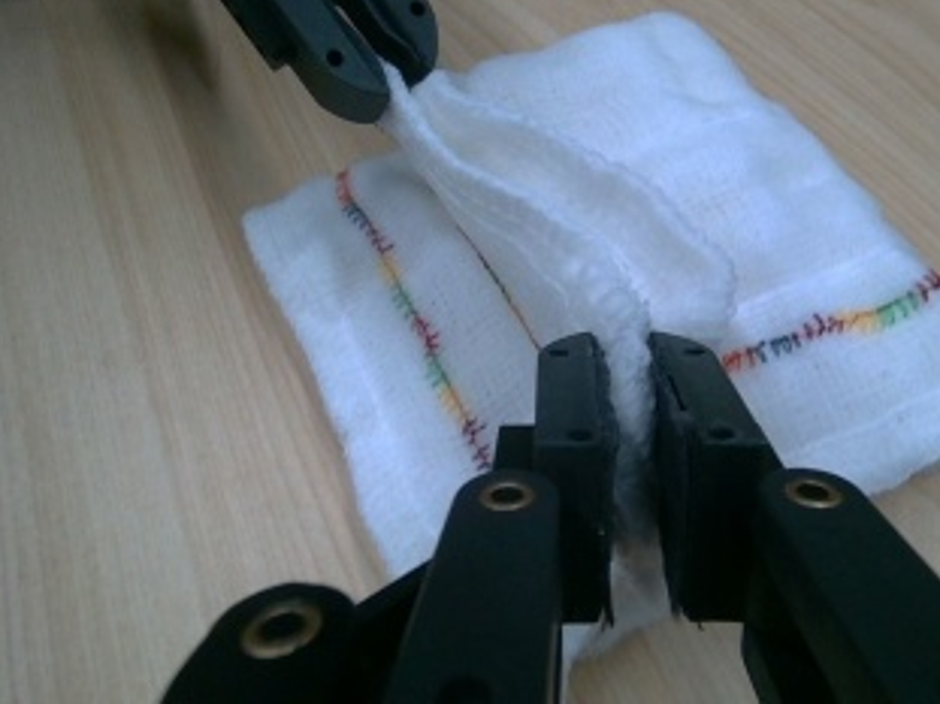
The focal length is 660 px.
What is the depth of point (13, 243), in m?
0.178
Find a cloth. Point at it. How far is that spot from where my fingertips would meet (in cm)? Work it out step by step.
Where the fingertips would meet: at (619, 379), depth ≈ 11.2 cm
Cloth: at (606, 197), depth ≈ 12.3 cm
Forward = object depth - fingertip depth = 12.3 - 11.2 = 1.1 cm
Right of the fingertips ≈ -0.2 cm
Down from the fingertips ≈ -3.3 cm
Total distance = √(forward² + right² + down²) = √(1.1² + (-0.2)² + (-3.3)²) = 3.5 cm
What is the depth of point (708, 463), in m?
0.071
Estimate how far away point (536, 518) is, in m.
0.064
